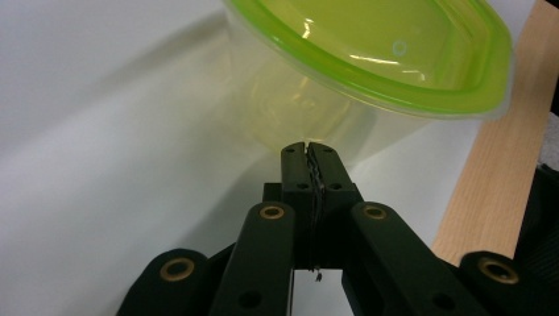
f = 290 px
Input: What's the as-the-crow-flies distance from point 29,46 to point 141,200? Report lengths in inches.
Output: 3.5 inches.
Input: Camera-to-point 193,45 range? Report lengths in inches.
Output: 5.9 inches.
Input: What depth would a depth sensor at the camera report for point 545,99? Report lengths in inches.
Output: 8.5 inches.
Input: For this photo, is point 141,200 or point 324,220 closer to the camera?
Output: Point 324,220.
Input: Give me the difference in range between point 331,131 and point 307,63, the first being farther. Report lengths in inches.
Output: 2.2 inches.
Input: Give the depth of point 29,46 relative to the camera. Report lengths in inches.
Output: 5.0 inches.
